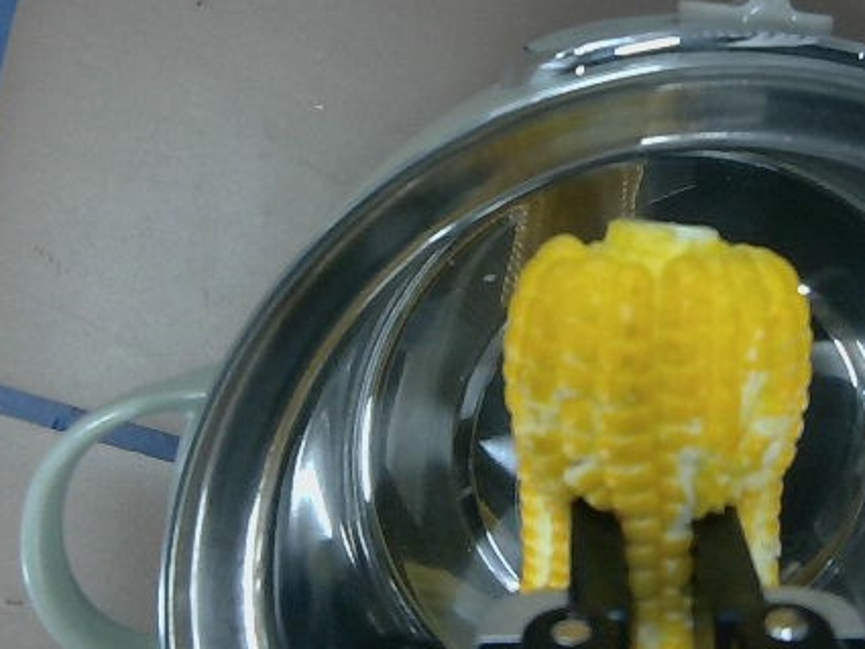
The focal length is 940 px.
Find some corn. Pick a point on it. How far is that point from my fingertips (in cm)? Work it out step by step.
Where the fingertips would meet: pixel (648, 551), depth: about 16.0 cm
Corn: pixel (658, 340), depth: about 13.6 cm
Ahead = object depth - fingertip depth = 13.6 - 16.0 = -2.4 cm
Right of the fingertips: about 0.0 cm
Down from the fingertips: about -3.9 cm
Straight-line distance = sqrt(ahead^2 + right^2 + down^2) = sqrt((-2.4)^2 + 0.0^2 + (-3.9)^2) = 4.6 cm
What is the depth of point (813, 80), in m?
0.193
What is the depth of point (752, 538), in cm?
14.8
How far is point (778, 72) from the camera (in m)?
0.192
